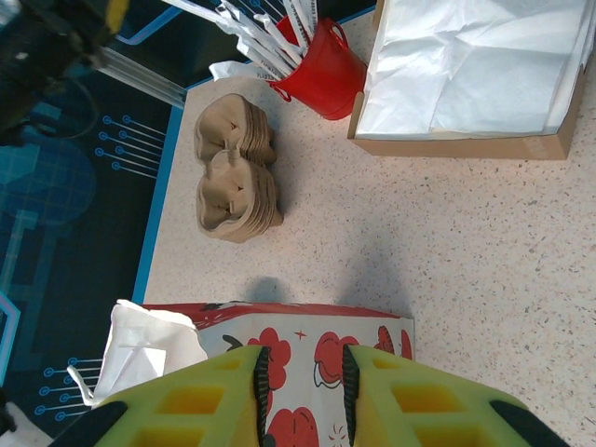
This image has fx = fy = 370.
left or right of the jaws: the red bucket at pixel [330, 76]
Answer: Should be right.
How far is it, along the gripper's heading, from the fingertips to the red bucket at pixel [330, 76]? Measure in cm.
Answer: 40.9 cm forward.
